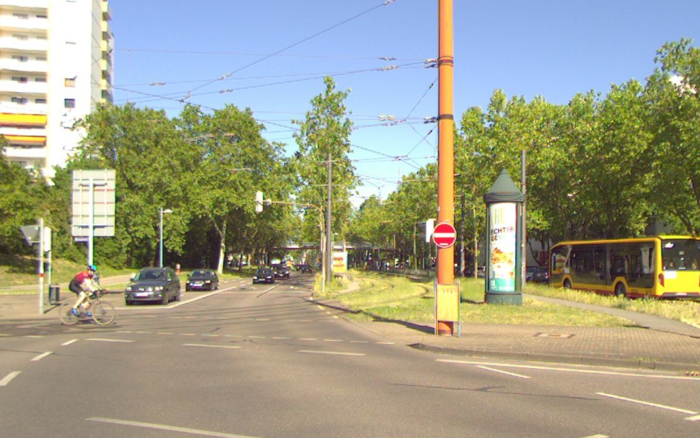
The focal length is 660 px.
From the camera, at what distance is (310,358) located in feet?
37.6

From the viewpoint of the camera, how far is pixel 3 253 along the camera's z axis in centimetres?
5333

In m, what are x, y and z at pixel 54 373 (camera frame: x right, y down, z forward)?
(-4.21, 2.12, 9.44)

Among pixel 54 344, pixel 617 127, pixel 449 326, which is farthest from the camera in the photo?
pixel 617 127

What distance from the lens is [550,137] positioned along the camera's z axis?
176 feet

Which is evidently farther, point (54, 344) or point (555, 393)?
point (54, 344)

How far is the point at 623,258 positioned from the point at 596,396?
2890 cm

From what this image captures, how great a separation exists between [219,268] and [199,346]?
68.4 meters

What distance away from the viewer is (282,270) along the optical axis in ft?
249

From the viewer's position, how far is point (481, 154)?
46.1 meters

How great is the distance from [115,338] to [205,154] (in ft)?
210

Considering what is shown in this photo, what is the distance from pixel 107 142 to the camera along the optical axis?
7745 cm

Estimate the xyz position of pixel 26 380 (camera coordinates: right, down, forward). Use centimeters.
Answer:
(-432, 208, 887)

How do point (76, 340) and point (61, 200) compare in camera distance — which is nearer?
point (76, 340)

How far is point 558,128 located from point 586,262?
39.3 feet

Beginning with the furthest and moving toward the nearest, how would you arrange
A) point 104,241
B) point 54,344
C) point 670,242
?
point 104,241 → point 670,242 → point 54,344

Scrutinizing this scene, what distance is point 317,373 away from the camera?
977 cm

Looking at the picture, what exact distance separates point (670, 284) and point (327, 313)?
1852 centimetres

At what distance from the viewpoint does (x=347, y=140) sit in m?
46.0

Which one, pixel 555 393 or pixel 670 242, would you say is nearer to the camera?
pixel 555 393

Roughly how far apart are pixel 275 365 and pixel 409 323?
8.35 m

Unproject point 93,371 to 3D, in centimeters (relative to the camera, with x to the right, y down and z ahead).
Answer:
(-370, 213, 956)

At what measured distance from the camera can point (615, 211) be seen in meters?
48.3
